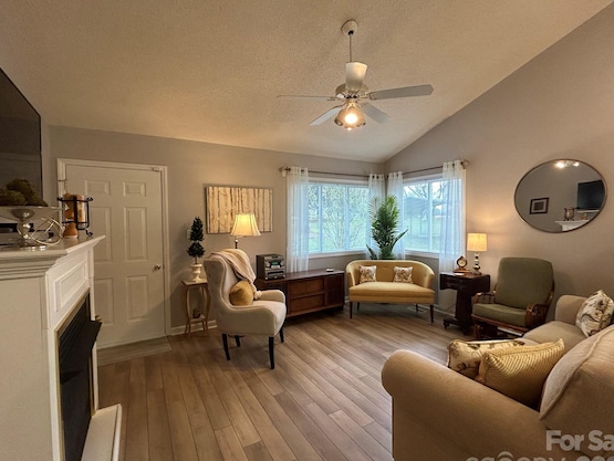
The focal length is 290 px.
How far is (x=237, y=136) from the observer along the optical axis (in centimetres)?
368

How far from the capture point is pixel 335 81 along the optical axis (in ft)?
9.56

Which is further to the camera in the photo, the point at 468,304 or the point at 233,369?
the point at 468,304

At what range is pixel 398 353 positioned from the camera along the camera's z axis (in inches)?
60.6

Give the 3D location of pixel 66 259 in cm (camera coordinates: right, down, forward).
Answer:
(-101, 12, 122)

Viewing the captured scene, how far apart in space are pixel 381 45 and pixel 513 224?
2.62 m

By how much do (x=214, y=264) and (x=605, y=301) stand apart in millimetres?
3292

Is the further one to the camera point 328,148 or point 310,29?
point 328,148

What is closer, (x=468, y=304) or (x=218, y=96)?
(x=218, y=96)

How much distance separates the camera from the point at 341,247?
16.2 feet

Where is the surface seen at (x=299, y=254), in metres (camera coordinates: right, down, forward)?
(-0.12, 0.37, 4.37)

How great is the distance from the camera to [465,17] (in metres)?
2.42

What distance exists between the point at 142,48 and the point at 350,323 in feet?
12.1

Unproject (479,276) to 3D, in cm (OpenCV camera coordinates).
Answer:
(214, 57, 359)

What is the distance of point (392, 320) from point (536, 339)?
1.88 m

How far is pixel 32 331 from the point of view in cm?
98

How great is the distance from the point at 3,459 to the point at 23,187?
3.06 feet

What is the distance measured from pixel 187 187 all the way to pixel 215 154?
1.86 ft

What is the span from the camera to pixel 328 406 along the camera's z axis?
2.17 m

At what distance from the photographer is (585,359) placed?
984mm

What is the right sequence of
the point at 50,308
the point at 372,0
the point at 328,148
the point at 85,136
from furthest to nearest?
the point at 328,148, the point at 85,136, the point at 372,0, the point at 50,308

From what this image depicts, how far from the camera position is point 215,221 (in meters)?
3.73

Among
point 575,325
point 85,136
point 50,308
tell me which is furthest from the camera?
point 85,136
